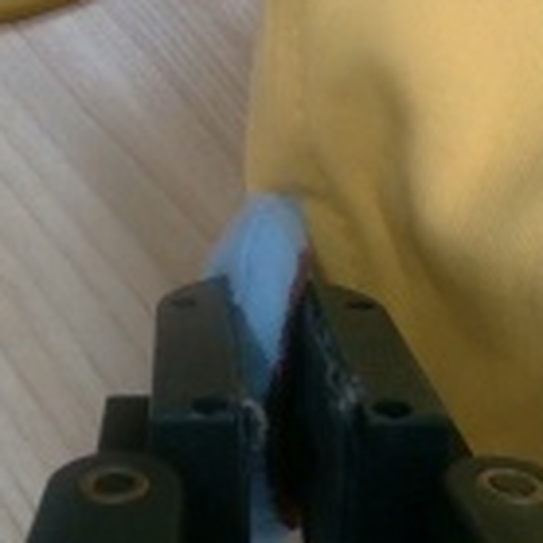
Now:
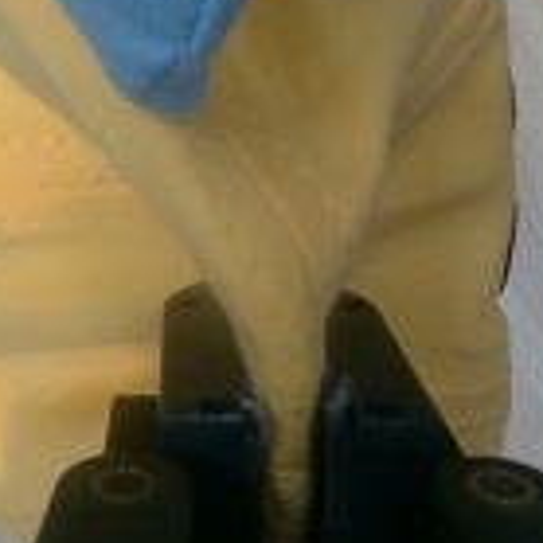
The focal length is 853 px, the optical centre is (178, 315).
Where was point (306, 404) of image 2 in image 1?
moved
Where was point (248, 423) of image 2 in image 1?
on the gripper
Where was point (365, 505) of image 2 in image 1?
on the gripper
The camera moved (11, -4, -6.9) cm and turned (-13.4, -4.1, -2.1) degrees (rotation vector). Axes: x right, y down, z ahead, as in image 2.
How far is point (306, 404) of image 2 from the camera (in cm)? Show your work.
In image 1: it moved, so can't triangulate
Estimated depth ~ 8.5 cm
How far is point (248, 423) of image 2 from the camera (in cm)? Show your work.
In image 1: it moves with the camera, so can't triangulate
Estimated depth ~ 8.0 cm
